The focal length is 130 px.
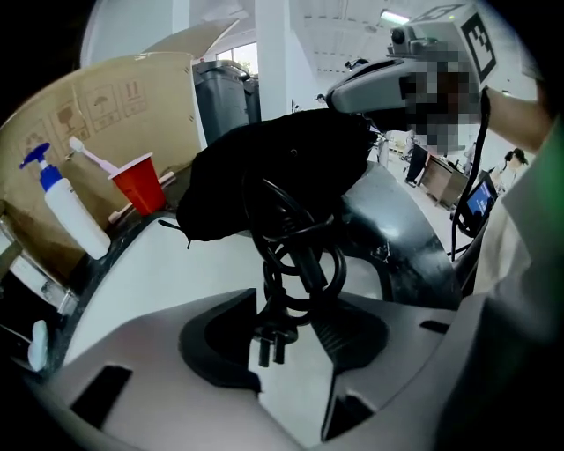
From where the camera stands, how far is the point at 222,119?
0.643m

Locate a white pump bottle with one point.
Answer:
(66, 211)

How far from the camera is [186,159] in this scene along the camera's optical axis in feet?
0.951

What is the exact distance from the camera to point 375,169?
244mm

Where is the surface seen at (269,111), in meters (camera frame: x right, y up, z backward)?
(-0.118, 0.998, -0.955)

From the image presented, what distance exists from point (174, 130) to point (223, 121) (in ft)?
2.021

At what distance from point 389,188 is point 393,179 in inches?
2.25

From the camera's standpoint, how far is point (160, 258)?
12.2 centimetres

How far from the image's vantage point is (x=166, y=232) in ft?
0.491

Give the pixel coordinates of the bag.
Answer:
(264,166)

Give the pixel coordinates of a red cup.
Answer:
(140, 180)

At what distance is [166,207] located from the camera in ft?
0.535

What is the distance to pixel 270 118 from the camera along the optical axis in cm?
99.6

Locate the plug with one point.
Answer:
(269,338)

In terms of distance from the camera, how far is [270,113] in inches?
38.00

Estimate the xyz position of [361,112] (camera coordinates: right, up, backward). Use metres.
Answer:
(0.067, 0.097, -0.083)
